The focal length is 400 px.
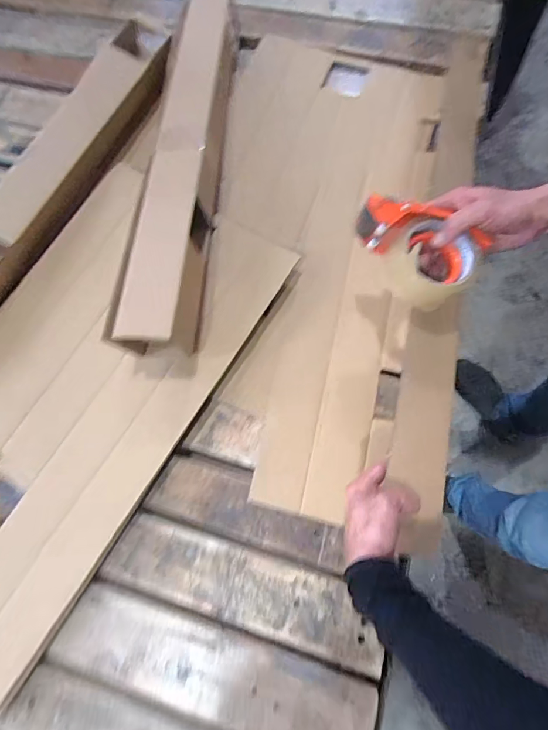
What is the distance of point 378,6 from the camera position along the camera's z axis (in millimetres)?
745

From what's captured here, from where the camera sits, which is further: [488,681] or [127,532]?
[127,532]

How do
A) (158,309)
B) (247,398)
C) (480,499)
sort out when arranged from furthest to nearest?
(480,499) > (247,398) > (158,309)

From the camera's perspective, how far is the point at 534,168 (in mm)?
1275

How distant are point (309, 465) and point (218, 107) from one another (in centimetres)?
66.9

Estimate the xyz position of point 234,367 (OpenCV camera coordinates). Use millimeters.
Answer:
(-59, 1, 592)

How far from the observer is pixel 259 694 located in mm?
524

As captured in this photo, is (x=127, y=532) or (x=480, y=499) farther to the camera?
(x=480, y=499)

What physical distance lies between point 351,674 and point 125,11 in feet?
4.165

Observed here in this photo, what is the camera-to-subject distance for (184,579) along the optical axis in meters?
0.558

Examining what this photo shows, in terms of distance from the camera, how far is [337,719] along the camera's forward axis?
0.510 m

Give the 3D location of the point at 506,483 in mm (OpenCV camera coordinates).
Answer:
(623, 315, 1087)

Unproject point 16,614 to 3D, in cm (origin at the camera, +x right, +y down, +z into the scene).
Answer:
(-33.6, 32.2, 54.2)

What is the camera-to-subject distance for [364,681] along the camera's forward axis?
0.520 m

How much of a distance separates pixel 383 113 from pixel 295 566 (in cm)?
80.0

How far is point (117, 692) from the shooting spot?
536 mm

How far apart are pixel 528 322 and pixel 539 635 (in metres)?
0.807

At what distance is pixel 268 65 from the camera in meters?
0.736

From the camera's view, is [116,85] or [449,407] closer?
[449,407]

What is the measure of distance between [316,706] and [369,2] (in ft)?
3.897

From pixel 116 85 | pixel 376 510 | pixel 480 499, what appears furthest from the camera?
pixel 480 499

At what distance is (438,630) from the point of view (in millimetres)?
340

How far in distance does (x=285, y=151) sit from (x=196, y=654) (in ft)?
2.745
